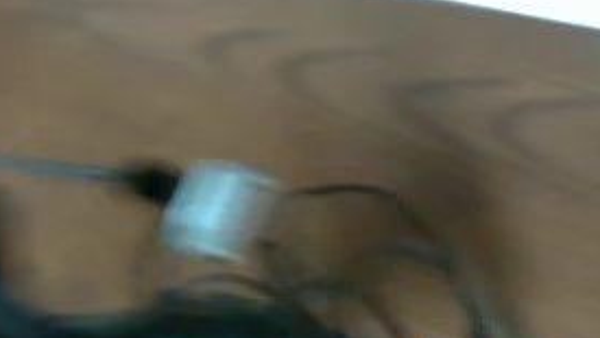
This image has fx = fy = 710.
If I drew a straight line from the point at (511, 236) to the point at (363, 31), how long would it be, in cm? 24.2 cm
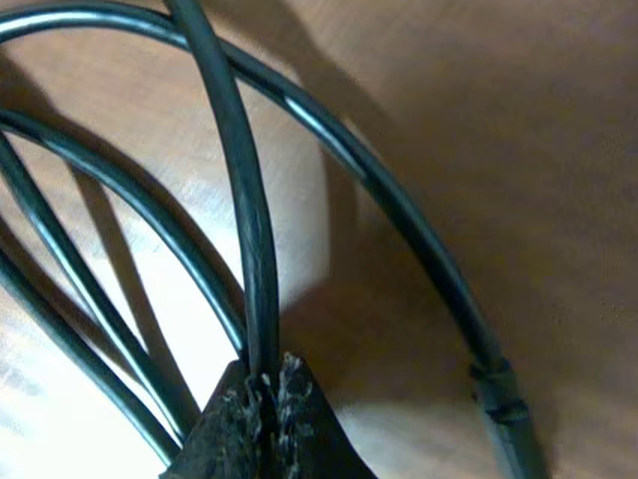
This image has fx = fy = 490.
If I drew a straight line from the point at (65, 89) to the point at (397, 365), how long would it be, in cm? 8.2 cm
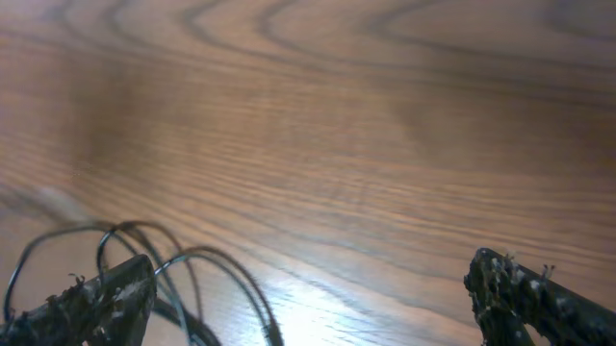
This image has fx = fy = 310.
If I drew a straight line from the point at (325, 197) to the point at (85, 243), how long would it be, in cm? 27.6 cm
